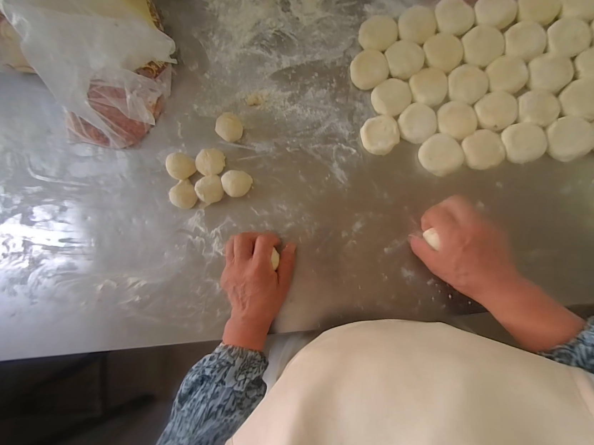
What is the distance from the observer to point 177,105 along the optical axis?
1.491 feet

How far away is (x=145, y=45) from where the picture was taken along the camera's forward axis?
331 mm

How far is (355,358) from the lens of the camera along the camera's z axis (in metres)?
0.246

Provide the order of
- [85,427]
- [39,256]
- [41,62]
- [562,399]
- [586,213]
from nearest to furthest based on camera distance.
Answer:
[562,399] < [41,62] < [586,213] < [39,256] < [85,427]

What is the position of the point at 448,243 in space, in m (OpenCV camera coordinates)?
(0.194, 0.027, 0.342)

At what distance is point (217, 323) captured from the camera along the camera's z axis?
0.427 meters

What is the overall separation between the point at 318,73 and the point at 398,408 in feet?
1.494

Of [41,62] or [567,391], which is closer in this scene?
[567,391]

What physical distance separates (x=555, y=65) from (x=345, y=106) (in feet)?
1.006

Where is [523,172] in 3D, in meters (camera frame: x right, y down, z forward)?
(0.337, -0.074, 0.396)

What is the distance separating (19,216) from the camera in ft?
1.557

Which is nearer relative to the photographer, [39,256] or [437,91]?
[437,91]

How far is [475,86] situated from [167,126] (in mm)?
499

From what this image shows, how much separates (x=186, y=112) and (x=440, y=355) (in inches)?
19.13

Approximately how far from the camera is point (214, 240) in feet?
1.436

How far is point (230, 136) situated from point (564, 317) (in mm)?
474

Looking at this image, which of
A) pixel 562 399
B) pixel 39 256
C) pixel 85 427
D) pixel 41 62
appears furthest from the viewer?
pixel 85 427

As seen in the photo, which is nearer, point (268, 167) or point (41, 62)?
point (41, 62)

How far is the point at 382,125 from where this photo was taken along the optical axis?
1.334 ft

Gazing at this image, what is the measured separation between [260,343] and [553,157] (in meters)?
0.503

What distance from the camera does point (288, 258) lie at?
1.295 ft

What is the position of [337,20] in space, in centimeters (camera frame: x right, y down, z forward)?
(6.8, -33.7, 44.4)

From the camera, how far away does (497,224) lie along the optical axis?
40.0 cm
